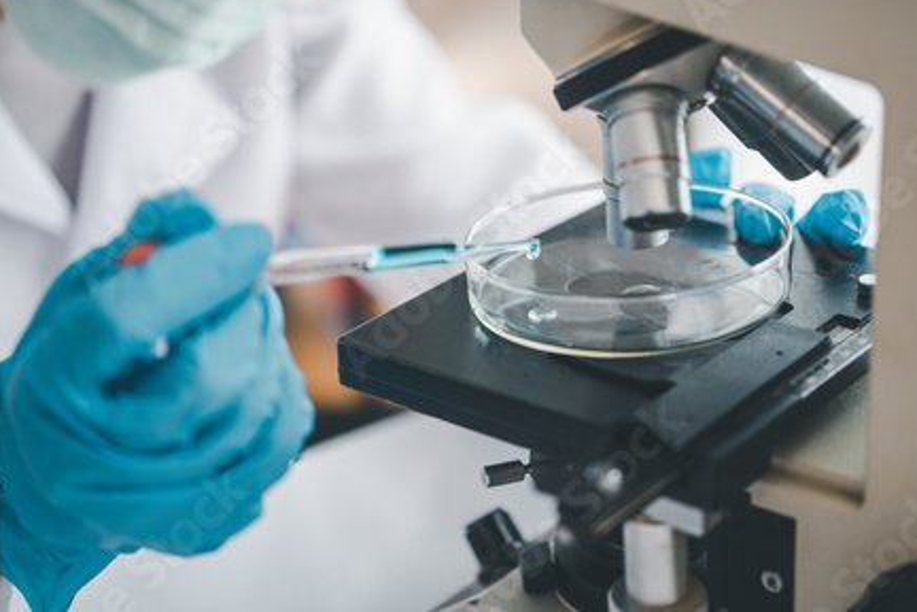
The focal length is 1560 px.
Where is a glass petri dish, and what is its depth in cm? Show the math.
Location: (627, 279)
Opposite edges: (470, 283), (788, 270)
Size in pixels = sqrt((788 - 470)^2 + (283 - 270)^2) = 318 px
Real size: about 9.6 cm
Depth = focal length * real size / size in pixels = 1560 * 9.6 / 318 = 47.1 cm
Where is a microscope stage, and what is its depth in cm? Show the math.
Location: (631, 394)
Opposite edges: (347, 385), (864, 368)
Size in pixels = sqrt((864 - 347)^2 + (385 - 368)^2) = 517 px
Real size: about 14.4 cm
Depth = focal length * real size / size in pixels = 1560 * 14.4 / 517 = 43.5 cm
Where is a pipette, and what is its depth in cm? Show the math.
Location: (357, 260)
Opposite edges: (119, 264), (540, 247)
Size in pixels = sqrt((540 - 119)^2 + (264 - 247)^2) = 421 px
Real size: about 12.0 cm
Depth = focal length * real size / size in pixels = 1560 * 12.0 / 421 = 44.5 cm
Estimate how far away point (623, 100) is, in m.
0.421
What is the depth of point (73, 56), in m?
0.620
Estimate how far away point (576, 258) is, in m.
0.503
